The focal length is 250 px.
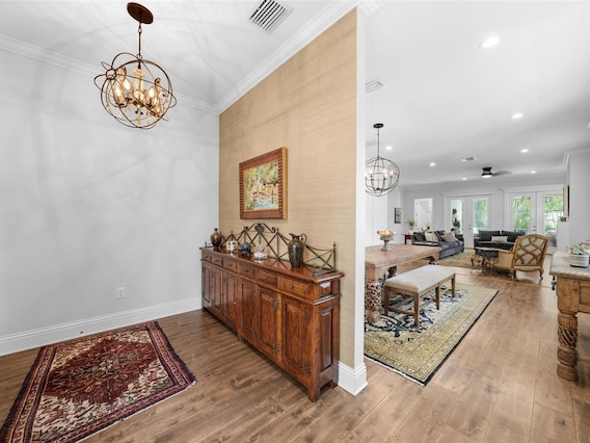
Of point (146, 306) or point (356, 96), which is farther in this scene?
point (146, 306)

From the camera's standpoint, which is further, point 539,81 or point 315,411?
point 539,81

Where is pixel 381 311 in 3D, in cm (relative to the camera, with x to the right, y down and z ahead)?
(126, 129, 347)

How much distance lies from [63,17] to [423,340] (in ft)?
15.4

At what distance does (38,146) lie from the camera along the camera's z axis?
2.77m

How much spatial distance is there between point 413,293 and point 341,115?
227 centimetres

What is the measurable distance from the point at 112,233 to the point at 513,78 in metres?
5.18

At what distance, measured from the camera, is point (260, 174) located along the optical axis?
2917mm

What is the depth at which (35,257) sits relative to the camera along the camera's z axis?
8.99 feet

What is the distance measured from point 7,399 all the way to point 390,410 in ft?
9.31

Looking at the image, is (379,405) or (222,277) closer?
(379,405)

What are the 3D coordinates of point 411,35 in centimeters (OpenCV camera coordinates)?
(107, -170, 219)

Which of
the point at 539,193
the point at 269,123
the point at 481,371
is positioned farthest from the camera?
the point at 539,193

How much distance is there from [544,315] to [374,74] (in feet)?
12.8

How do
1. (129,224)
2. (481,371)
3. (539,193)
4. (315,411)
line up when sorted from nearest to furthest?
1. (315,411)
2. (481,371)
3. (129,224)
4. (539,193)

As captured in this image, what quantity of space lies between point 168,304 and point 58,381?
140cm

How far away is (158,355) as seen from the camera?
2.48m

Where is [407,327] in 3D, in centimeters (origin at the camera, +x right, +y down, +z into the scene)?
(139, 129, 295)

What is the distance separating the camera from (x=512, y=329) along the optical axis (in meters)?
2.85

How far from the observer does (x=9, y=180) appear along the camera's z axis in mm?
2630

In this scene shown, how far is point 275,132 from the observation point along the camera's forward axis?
2677mm

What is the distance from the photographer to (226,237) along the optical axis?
3722mm

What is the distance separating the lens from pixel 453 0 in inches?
71.9
